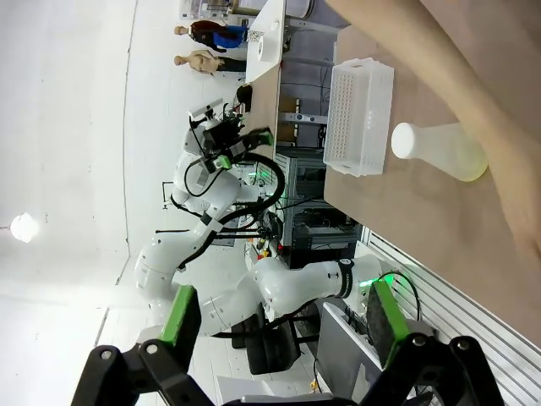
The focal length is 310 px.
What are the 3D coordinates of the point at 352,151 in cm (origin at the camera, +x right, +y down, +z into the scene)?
(23.6, -15.9, 86.5)

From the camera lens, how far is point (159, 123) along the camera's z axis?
4.49 meters

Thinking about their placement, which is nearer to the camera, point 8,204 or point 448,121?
point 448,121

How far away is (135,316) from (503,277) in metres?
3.73

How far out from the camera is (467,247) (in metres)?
0.47

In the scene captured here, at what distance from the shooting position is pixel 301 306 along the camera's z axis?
83.0 centimetres

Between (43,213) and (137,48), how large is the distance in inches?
121.30

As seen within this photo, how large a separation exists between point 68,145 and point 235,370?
160.38 inches

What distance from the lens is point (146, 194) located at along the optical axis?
4673mm

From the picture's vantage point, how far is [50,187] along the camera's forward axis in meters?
4.05

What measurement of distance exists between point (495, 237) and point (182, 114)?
477.7cm

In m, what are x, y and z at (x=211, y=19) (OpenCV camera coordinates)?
(-0.922, -2.848, 4.028)

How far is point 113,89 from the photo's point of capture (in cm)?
409.7

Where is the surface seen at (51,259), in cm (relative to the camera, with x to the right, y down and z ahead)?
(-360.1, 86.2, 403.4)

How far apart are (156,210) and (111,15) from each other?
334.1 centimetres

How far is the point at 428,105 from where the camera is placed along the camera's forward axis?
0.55m

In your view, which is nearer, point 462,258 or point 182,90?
point 462,258

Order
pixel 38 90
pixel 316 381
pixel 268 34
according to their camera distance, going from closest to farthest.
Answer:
pixel 316 381, pixel 268 34, pixel 38 90

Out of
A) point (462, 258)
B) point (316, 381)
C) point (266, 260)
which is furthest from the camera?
point (316, 381)

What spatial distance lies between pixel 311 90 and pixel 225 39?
4.774 feet

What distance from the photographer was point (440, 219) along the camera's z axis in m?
0.53

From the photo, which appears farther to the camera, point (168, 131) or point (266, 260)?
point (168, 131)

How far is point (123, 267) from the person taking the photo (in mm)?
4371
